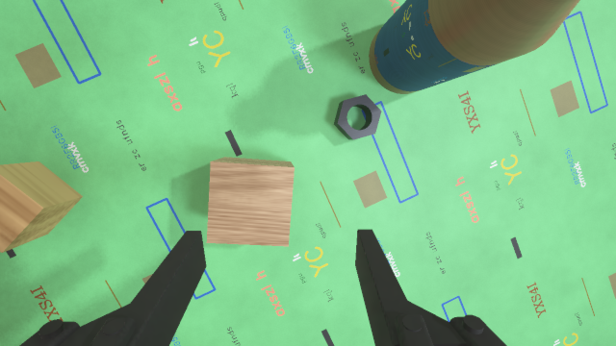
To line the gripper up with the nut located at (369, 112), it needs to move 6cm right.
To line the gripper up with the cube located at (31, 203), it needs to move 17cm left.
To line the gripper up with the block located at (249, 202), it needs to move 3cm left.
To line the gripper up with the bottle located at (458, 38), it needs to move 8cm right.
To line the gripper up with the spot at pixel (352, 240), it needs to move 5cm right.
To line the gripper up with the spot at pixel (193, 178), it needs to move 8cm left.
